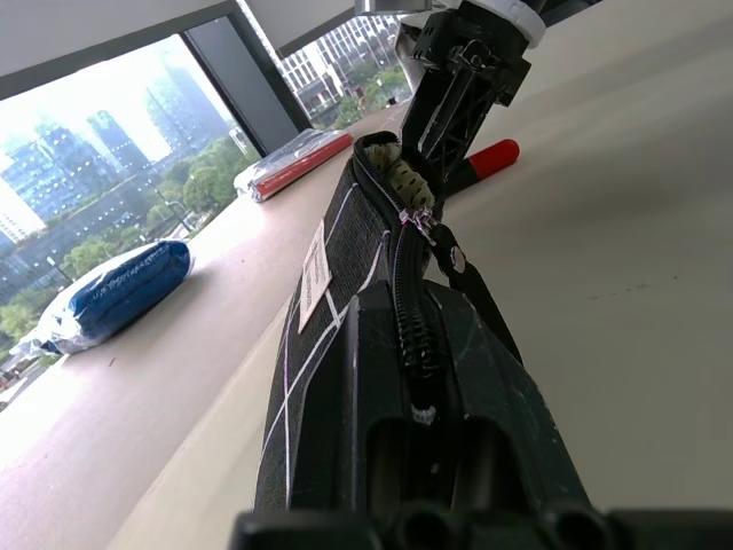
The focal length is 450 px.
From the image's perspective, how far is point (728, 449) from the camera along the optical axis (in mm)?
108

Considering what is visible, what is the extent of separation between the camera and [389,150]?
0.592 ft

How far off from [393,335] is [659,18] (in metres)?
0.445

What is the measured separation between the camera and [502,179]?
0.957 feet

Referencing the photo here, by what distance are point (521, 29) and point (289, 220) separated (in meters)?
0.318

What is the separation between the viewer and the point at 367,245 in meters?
0.135

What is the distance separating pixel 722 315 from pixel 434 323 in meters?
0.115

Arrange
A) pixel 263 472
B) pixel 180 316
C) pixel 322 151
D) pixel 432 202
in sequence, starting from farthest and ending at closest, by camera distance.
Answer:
pixel 322 151 → pixel 180 316 → pixel 432 202 → pixel 263 472

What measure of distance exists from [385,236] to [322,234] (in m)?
0.069

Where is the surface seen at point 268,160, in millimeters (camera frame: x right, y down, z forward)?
(-142, -171, 672)

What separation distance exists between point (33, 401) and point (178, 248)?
0.687 ft

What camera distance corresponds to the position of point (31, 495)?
284 mm

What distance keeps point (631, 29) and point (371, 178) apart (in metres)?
0.375

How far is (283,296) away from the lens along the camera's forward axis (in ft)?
1.071

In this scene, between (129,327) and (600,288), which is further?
(129,327)

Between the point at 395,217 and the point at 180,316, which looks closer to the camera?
the point at 395,217

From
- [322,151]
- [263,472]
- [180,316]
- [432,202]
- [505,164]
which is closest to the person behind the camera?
[263,472]

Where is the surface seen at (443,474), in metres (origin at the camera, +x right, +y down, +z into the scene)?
(0.012, 0.029, 0.066)

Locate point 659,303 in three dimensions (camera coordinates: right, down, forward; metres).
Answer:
(0.099, 0.009, 0.151)

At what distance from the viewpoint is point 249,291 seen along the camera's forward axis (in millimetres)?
373

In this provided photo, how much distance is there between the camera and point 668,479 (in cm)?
11.0

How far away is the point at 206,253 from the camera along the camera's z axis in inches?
22.35

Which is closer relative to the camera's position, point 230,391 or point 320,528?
point 320,528
